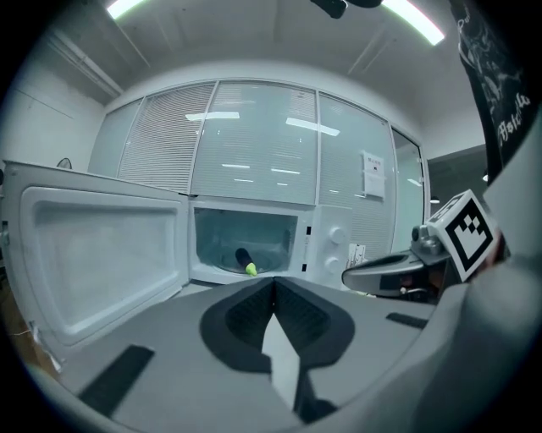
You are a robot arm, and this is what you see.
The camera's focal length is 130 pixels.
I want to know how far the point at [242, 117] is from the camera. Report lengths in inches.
38.6 in
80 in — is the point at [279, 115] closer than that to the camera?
yes
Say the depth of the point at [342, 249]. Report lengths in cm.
29.9 cm
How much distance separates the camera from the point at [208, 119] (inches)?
37.5 in
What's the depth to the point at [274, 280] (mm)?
101 mm
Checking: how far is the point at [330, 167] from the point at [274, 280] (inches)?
47.8 in
